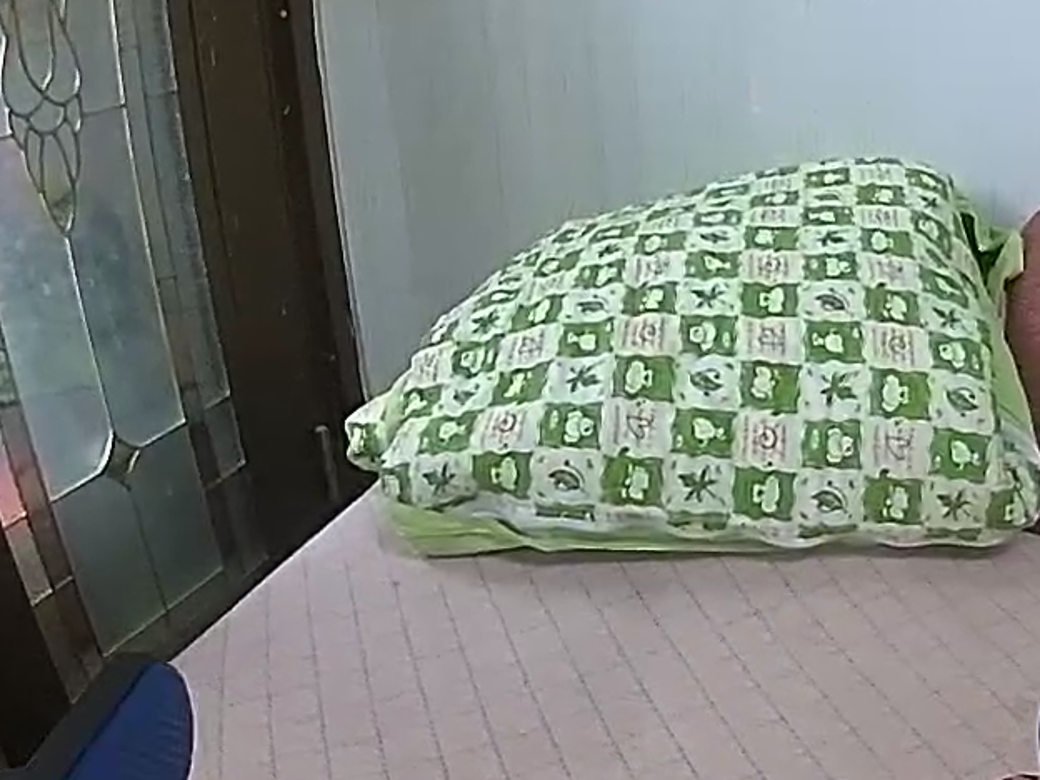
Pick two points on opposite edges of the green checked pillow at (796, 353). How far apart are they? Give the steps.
Physical span ≈ 48.5 cm
Opposite edges: (414, 359), (1008, 351)
Span in the image = √((1008 − 414)² + (359 − 351)²) = 594 px
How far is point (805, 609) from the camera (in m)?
0.731
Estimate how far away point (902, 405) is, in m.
0.734
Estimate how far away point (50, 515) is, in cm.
94.9
